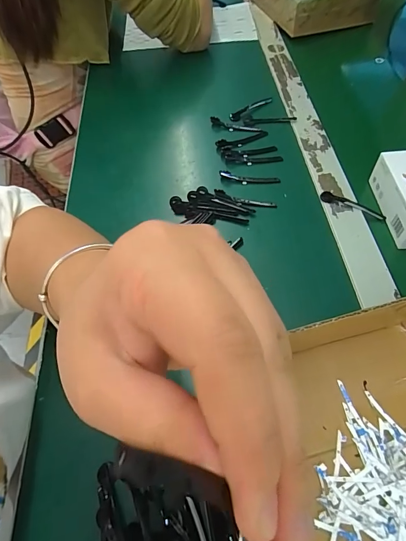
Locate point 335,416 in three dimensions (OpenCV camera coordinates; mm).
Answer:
(104, 114, 274)

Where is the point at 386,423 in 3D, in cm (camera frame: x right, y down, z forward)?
(14.0, 11.5, 26.4)

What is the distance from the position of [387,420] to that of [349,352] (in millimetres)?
56

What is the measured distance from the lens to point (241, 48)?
57.4 cm

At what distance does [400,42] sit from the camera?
0.806 meters

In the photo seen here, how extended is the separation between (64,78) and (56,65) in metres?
0.030

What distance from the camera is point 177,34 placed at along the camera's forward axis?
525 millimetres

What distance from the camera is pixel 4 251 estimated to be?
25.6cm

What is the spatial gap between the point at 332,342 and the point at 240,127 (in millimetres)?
313

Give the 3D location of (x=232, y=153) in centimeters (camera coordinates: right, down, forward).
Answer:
(3.8, -15.3, 43.8)

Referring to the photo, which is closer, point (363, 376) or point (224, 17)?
point (363, 376)

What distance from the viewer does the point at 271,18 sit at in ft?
2.027

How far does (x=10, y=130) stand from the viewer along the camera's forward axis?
2.250 feet

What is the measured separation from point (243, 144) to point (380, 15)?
443 millimetres

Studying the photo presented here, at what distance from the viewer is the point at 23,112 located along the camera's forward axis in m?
0.638

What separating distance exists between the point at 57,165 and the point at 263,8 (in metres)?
0.506

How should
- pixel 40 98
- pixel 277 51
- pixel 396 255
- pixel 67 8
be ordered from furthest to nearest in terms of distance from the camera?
pixel 40 98
pixel 277 51
pixel 67 8
pixel 396 255

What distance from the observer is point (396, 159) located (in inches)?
14.22

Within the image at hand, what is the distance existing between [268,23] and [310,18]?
3.63 inches

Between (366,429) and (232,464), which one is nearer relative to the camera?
(232,464)

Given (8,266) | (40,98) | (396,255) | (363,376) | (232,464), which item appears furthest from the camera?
(40,98)

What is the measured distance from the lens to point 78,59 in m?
0.546
